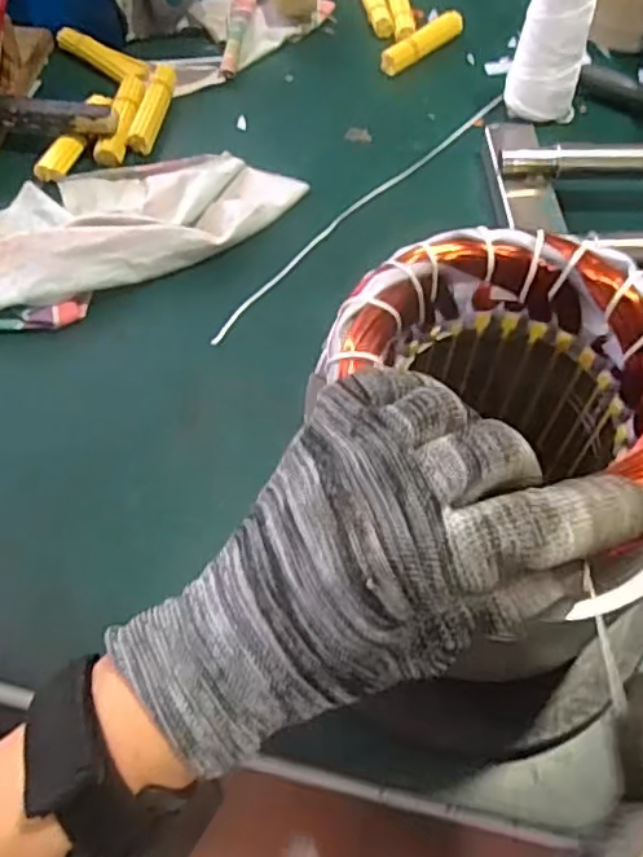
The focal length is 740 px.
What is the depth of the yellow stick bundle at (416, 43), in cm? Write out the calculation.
Edge pixels: (380, 69), (462, 16)
Physical size ≈ 9.0 cm
Size in the image = √((462 − 380)² + (69 − 16)²) = 98 px
Depth = focal length × physical size ÷ size in the image = 740 × 9.0 ÷ 98 = 68.0 cm
